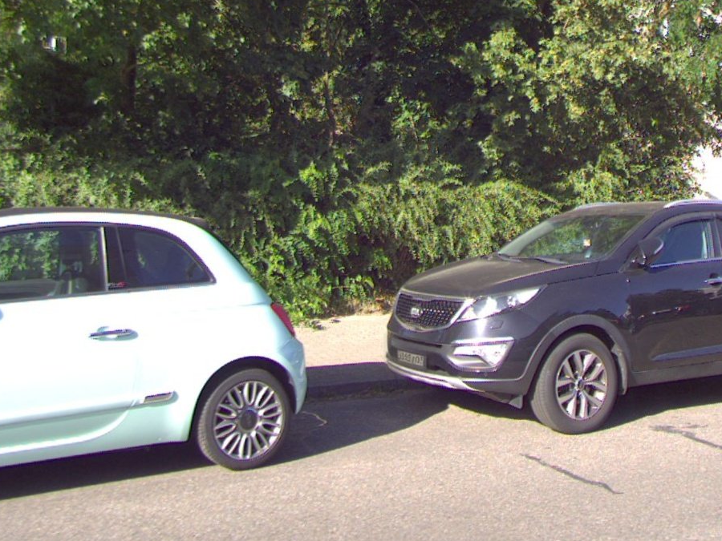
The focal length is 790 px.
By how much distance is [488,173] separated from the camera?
37.4 feet

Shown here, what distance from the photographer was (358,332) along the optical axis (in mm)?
8818

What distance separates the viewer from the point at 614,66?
34.4 ft

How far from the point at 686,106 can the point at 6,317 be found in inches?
430

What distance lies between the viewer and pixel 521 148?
11699mm

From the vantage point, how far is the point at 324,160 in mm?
9873

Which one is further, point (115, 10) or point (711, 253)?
point (115, 10)

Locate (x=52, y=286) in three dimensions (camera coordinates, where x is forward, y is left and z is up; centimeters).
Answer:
(419, 161, -8)

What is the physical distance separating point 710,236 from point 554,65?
4665 mm

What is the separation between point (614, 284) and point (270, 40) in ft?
18.5

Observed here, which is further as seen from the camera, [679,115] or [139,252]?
[679,115]

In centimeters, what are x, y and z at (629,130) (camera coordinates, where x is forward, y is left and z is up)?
(1181, -410, 206)

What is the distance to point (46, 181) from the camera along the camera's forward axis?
29.1ft

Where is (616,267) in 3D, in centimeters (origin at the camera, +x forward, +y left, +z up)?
(576, -187, 3)

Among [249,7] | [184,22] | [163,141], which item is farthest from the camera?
[163,141]

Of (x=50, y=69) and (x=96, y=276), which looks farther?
(x=50, y=69)

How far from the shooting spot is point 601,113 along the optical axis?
11446mm

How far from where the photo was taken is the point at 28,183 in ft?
29.3

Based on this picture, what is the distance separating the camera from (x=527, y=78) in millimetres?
10490

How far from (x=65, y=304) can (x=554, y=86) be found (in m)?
9.09

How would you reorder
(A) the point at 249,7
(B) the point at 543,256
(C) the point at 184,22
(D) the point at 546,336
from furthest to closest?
(A) the point at 249,7 → (C) the point at 184,22 → (B) the point at 543,256 → (D) the point at 546,336

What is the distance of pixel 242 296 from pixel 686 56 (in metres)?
8.09

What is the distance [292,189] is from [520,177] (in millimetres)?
3822
